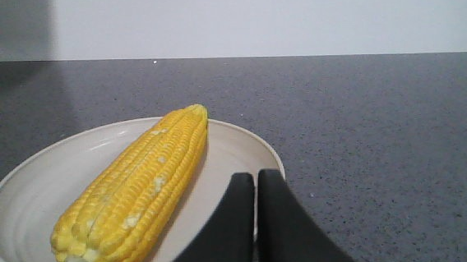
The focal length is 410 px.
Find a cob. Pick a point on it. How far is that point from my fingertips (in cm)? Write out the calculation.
Where the fingertips would meet: at (254, 196), depth ≈ 12.0 cm
Cob: at (135, 191), depth ≈ 24.5 cm
Forward = object depth − fingertip depth = 24.5 − 12.0 = 12.5 cm
Right of the fingertips ≈ -7.1 cm
Down from the fingertips ≈ 2.8 cm
Distance = √(forward² + right² + down²) = √(12.5² + (-7.1)² + 2.8²) = 14.6 cm
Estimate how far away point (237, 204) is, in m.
0.094
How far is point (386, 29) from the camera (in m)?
0.636
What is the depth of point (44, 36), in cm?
63.1
